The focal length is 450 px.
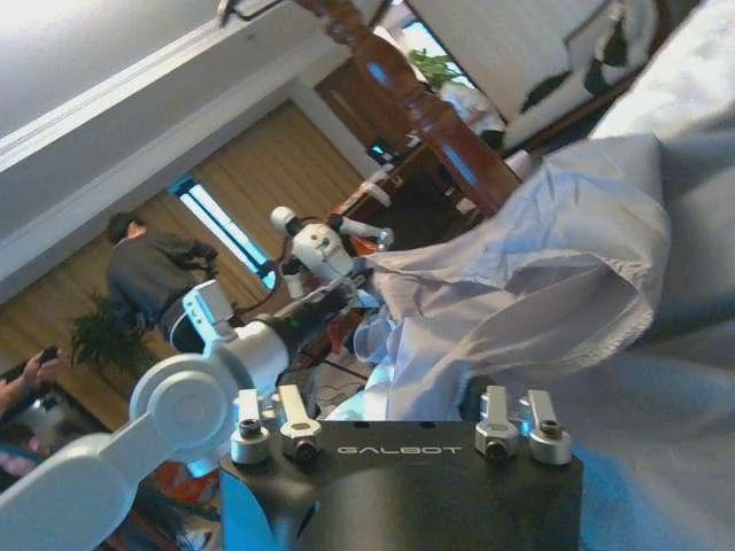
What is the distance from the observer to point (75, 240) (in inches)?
157.43

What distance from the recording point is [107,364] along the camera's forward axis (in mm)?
4038

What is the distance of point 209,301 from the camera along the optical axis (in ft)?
1.44

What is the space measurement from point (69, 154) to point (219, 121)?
151.3 cm

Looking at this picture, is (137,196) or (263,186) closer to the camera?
(137,196)

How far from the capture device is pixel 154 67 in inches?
130.13

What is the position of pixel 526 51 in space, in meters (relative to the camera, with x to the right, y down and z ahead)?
(1.402, -1.944, 3.796)

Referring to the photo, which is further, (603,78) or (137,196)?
(137,196)

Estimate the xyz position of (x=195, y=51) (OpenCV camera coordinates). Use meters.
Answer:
(-1.279, -1.760, 3.436)

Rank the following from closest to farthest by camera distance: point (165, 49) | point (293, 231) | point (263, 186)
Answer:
1. point (293, 231)
2. point (165, 49)
3. point (263, 186)

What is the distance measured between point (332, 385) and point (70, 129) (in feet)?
8.21

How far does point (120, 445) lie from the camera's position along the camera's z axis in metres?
0.34

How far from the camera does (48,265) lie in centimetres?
401.4

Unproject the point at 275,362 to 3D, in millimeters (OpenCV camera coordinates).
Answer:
(-87, 84, 453)

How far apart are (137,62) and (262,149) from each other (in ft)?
6.94

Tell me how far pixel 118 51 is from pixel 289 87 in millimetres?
2315

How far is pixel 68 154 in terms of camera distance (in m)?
3.26

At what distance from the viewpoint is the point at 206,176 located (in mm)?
5030

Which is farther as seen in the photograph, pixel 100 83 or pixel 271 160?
pixel 271 160

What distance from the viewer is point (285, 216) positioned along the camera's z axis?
2708 mm

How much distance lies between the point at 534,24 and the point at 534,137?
98.6 cm

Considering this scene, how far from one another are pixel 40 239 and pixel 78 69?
1571 mm

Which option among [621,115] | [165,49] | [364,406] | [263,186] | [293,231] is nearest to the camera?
[364,406]
